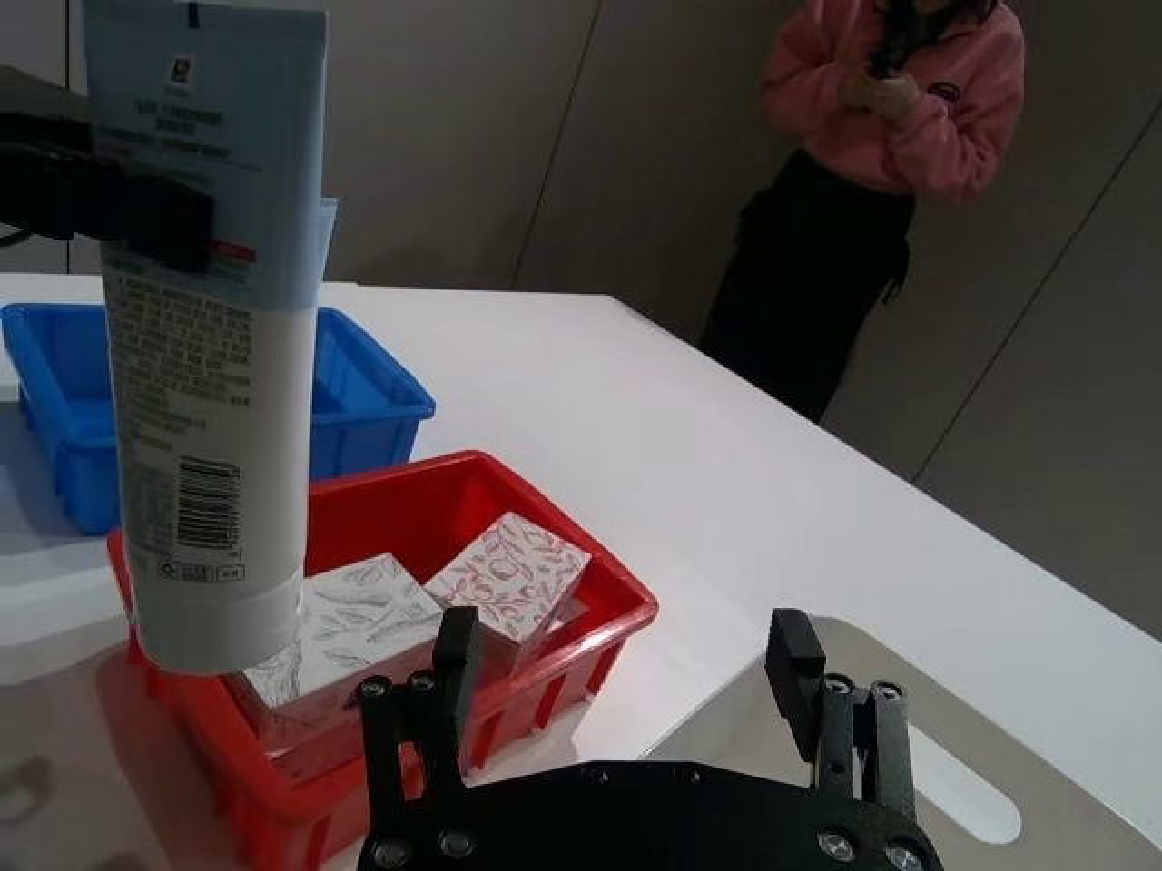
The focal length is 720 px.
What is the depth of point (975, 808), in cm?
47.3
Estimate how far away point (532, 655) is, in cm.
38.7
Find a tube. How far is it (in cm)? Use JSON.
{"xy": [204, 91], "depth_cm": 16.7}
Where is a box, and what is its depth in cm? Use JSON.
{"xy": [369, 625], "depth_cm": 33.0}
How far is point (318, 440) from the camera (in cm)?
49.2
